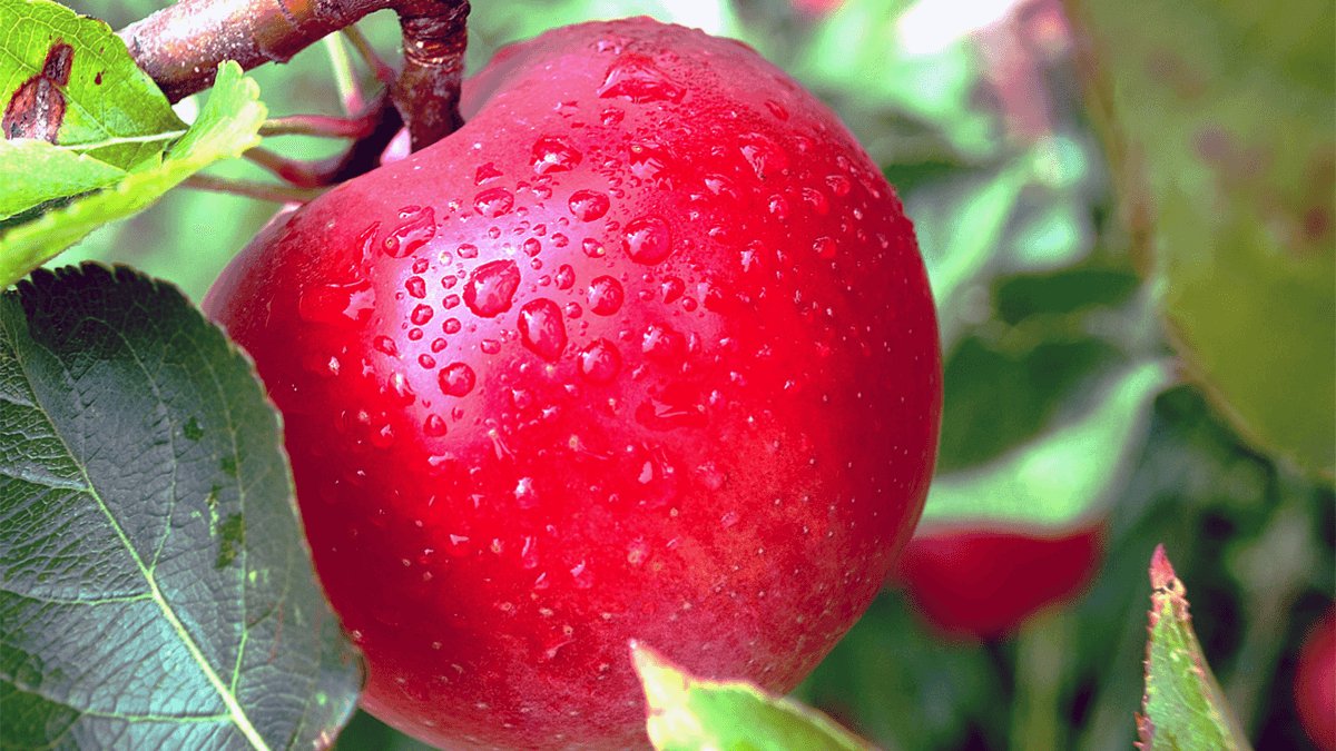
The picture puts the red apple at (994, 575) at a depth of 45.8 cm.
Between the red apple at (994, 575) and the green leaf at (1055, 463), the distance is 7.9 cm.
